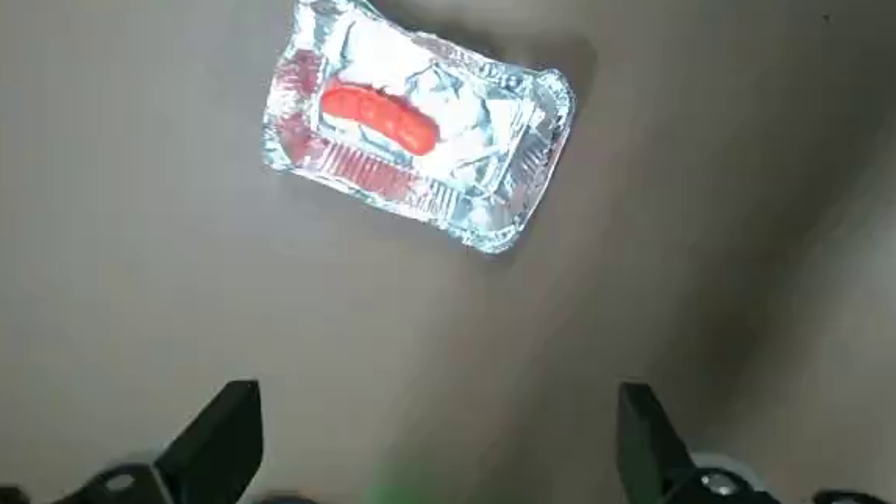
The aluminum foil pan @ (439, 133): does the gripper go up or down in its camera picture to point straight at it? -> up
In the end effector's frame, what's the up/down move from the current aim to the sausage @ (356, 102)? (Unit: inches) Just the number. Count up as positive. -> 3.3
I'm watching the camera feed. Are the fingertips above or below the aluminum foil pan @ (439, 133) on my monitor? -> below
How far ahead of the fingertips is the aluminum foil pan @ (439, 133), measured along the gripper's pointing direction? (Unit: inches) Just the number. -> 14.2
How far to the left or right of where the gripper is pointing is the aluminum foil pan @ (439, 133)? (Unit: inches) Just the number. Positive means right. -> -1.1
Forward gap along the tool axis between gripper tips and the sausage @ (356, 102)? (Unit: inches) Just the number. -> 13.8
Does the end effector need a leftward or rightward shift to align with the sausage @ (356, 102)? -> left
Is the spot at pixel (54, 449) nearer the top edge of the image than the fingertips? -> no
